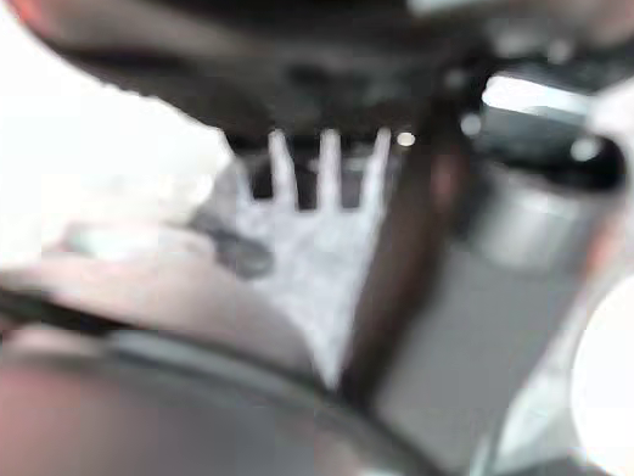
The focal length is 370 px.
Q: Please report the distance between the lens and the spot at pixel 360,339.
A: 7 centimetres
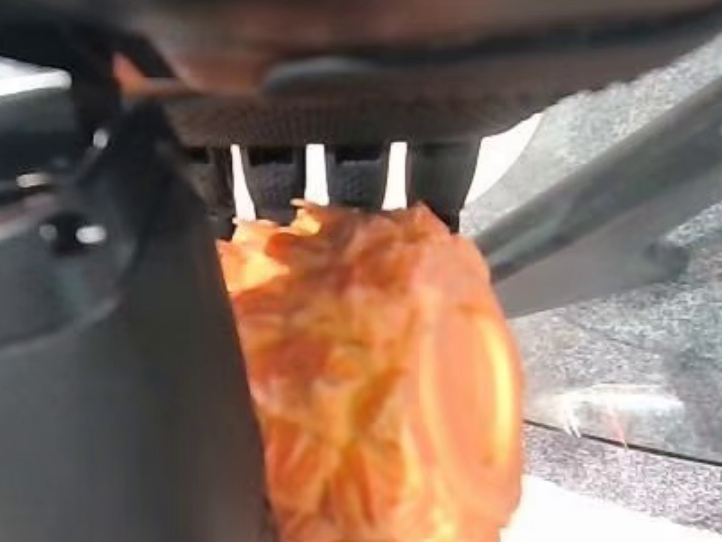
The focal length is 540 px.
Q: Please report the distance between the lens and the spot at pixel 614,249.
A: 30 centimetres
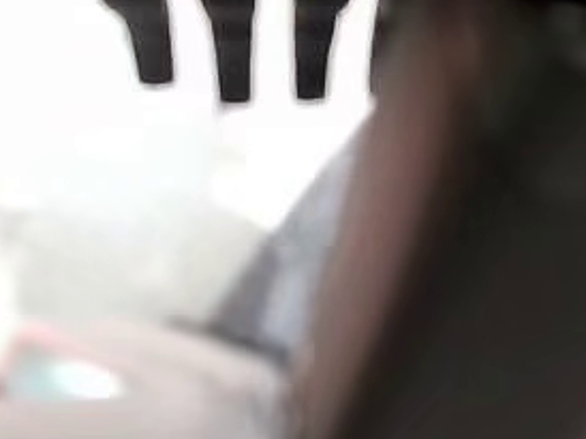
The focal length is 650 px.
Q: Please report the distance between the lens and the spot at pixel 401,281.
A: 6 centimetres
